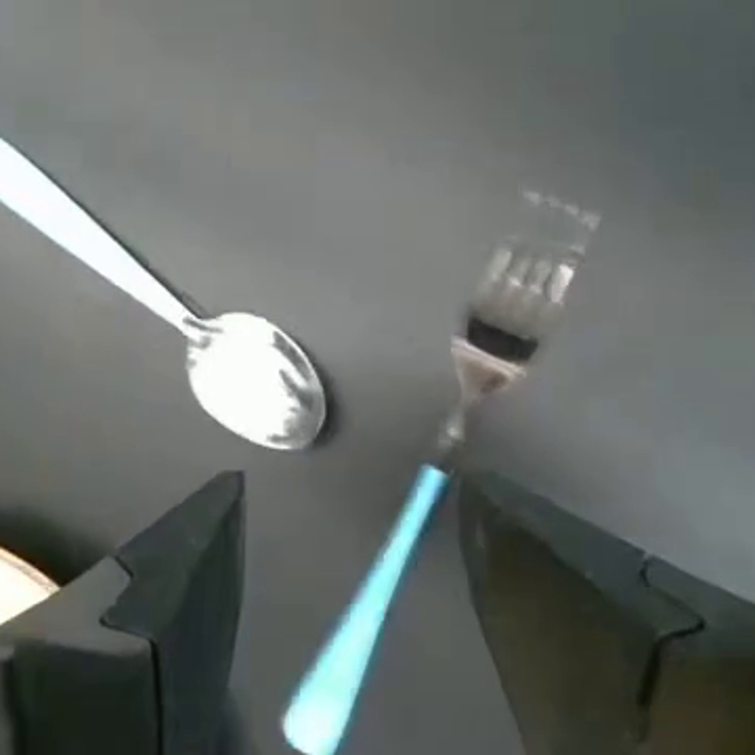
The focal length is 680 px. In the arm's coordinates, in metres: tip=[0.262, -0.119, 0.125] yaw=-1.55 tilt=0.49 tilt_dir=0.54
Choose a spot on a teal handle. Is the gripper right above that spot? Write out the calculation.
Teal handle: at (317, 712)
Spot straight below the gripper: (412, 455)
Offset right in the picture ≈ -0.033 m
Offset up in the picture ≈ -0.088 m
Picture right, in the arm's axes = (cos(yaw), sin(yaw)) = (cos(-1.55), sin(-1.55)) = (0.021, -1.000)
Picture up, in the arm's axes = (-sin(yaw), cos(yaw)) = (1.000, 0.021)
Move = offset right × picture right + offset up × picture up = -0.033 × (0.021, -1.000) + (-0.088) × (1.000, 0.021) = (-0.089, 0.031) m
Target = tip + move = (0.262, -0.119) + (-0.089, 0.031) = (0.173, -0.088) m
Distance to move = √((-0.089)² + 0.031²) = 0.094 m
Lined up (within 0.02 m)? 0.094 ≥ 0.02, so no
